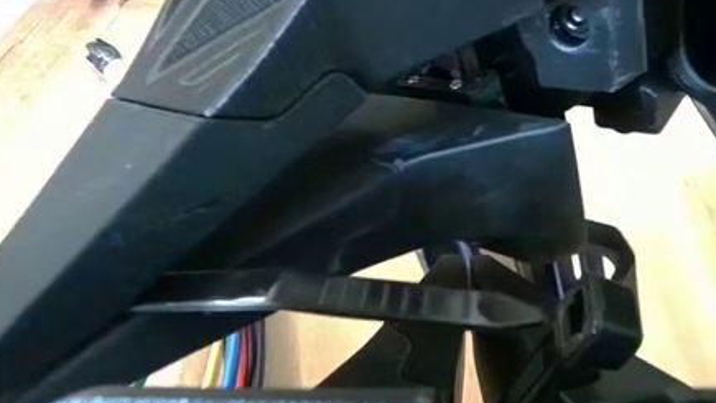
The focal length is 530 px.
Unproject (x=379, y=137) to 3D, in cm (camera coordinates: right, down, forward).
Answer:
(0.3, -1.0, 7.9)

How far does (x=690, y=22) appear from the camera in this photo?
0.068 m

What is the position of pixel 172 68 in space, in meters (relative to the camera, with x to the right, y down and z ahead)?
(-0.023, -0.017, 0.069)

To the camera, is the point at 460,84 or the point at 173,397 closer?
the point at 173,397

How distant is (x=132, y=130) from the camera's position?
0.065 metres

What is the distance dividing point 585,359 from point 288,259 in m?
0.039

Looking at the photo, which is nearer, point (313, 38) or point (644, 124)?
point (313, 38)

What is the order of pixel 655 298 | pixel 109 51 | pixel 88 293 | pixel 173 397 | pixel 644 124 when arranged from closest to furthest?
pixel 173 397, pixel 88 293, pixel 644 124, pixel 655 298, pixel 109 51

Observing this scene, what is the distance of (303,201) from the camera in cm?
7.2

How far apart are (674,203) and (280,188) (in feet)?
0.729

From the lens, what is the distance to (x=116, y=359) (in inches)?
2.48

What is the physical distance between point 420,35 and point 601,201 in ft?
0.623

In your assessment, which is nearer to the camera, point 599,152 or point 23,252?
point 23,252

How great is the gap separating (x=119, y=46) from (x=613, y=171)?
23.0 cm

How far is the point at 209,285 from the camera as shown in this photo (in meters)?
0.065

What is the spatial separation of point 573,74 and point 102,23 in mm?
237

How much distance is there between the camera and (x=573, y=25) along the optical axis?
71 millimetres

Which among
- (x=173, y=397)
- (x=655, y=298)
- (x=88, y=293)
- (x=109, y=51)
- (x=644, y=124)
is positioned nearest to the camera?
(x=173, y=397)

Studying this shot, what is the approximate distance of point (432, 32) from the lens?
2.49 inches

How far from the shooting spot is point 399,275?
178 millimetres

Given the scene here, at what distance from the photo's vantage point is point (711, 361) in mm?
175

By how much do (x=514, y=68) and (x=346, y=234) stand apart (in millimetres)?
36

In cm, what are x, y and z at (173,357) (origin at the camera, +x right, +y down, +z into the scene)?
(-2.2, 1.9, 6.7)
